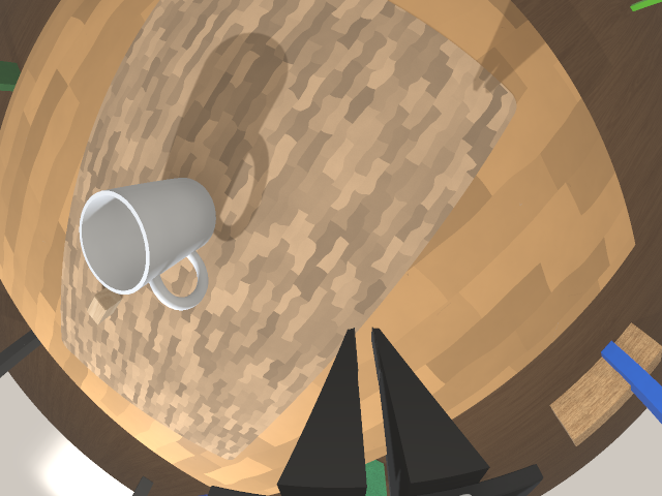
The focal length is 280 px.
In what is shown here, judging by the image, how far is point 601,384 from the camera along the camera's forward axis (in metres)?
1.001

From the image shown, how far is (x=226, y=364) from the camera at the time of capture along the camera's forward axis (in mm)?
296

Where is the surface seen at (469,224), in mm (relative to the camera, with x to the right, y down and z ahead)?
(128, -22, 239)

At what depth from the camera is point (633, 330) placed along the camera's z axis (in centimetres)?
100.2

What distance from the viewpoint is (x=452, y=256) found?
24.8cm

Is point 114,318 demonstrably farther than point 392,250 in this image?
Yes

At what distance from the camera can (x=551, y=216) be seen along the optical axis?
0.231 m

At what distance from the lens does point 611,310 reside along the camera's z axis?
102.7 cm

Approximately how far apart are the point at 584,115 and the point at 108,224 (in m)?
0.476

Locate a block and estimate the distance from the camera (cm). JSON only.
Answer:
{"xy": [103, 305], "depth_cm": 24.6}

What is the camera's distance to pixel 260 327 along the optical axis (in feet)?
0.909

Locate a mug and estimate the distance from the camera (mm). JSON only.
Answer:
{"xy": [164, 229], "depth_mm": 164}

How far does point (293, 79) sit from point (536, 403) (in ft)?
6.522

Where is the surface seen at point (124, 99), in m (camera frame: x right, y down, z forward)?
(-0.217, -0.156, 0.210)

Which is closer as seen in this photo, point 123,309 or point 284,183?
point 284,183

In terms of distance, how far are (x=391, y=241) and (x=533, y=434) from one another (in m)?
2.227

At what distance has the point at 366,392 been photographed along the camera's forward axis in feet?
0.985

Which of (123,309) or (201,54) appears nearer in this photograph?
(201,54)

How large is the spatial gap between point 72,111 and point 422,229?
0.429 meters
